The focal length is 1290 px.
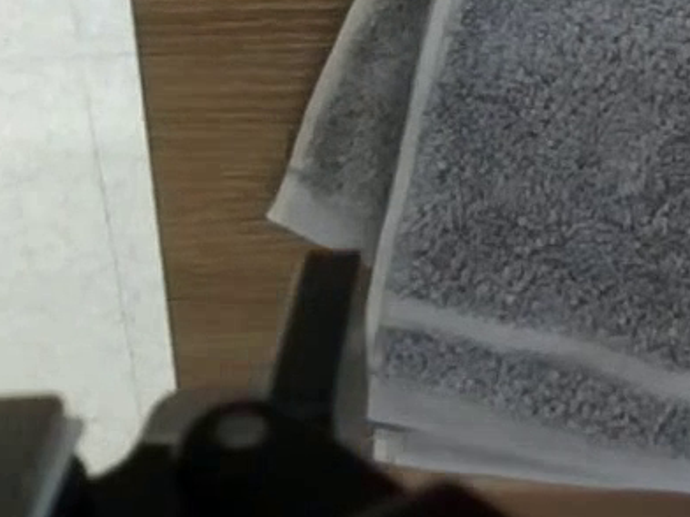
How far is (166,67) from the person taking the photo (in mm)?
382

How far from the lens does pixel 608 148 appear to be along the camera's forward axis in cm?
37.8

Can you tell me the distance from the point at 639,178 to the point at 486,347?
72 millimetres

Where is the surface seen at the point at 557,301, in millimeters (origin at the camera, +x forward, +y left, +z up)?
(398, -66, -13)

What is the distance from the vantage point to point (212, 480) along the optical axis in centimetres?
11.1

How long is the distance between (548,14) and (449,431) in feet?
0.458

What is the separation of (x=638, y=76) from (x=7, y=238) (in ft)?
3.138

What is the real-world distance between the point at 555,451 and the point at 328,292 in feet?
0.946

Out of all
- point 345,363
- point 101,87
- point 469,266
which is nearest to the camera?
point 345,363

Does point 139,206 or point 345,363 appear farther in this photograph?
point 139,206

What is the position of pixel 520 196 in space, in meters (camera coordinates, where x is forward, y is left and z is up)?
(0.385, -0.053, 0.019)

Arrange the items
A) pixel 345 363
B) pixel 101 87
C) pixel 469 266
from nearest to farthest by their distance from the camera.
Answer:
pixel 345 363, pixel 469 266, pixel 101 87

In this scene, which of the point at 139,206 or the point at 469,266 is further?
the point at 139,206

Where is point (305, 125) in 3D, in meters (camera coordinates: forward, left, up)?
(0.386, 0.011, 0.040)

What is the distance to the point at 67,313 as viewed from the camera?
1.261 m

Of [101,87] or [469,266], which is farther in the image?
[101,87]

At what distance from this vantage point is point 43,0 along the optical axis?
1.141 meters

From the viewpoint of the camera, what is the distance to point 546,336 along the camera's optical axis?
0.402m

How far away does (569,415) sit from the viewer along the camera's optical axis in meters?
0.412

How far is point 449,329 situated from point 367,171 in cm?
5.6

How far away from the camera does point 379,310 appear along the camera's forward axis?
39.8 cm

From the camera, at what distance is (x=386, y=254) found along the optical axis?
1.279 ft

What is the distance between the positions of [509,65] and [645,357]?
0.105 metres
